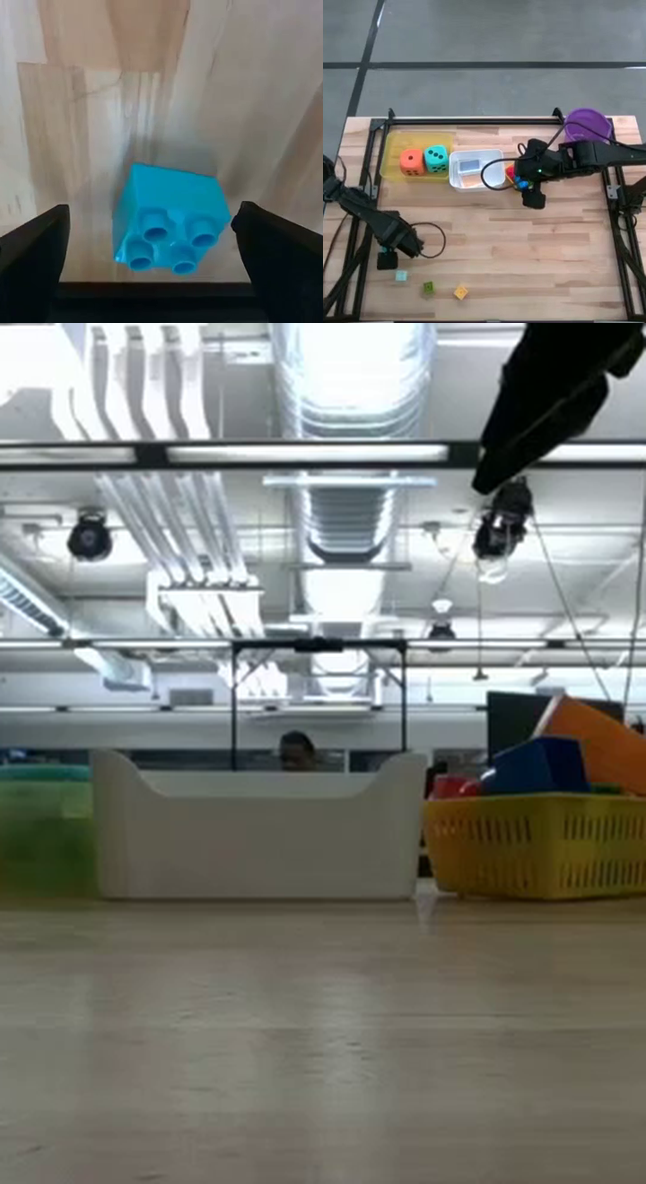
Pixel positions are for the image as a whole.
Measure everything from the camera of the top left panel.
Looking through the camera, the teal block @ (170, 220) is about 0.088 metres away.
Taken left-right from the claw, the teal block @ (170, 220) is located 0.003 metres right.
